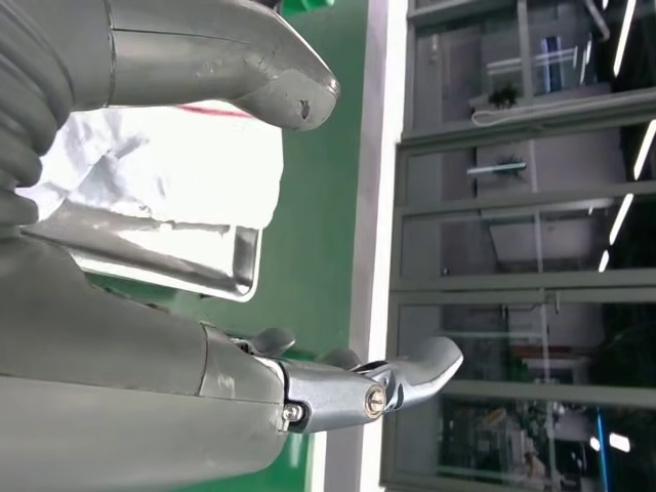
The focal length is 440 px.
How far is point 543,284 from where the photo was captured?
276.9cm

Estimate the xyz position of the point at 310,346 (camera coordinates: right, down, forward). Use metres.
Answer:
(-0.025, 0.144, 0.630)

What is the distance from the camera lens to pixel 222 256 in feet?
1.13

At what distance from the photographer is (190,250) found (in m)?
0.32

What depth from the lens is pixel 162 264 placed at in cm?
29.0

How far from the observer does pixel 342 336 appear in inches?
28.59

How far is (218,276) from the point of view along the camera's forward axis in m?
0.34

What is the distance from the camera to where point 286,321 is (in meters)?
0.58

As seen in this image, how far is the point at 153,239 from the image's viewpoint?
0.946 feet

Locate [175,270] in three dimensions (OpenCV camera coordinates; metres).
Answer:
(-0.103, 0.016, 0.300)

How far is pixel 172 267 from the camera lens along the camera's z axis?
0.979 ft

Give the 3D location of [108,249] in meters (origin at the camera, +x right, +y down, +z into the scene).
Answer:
(-0.127, 0.002, 0.257)
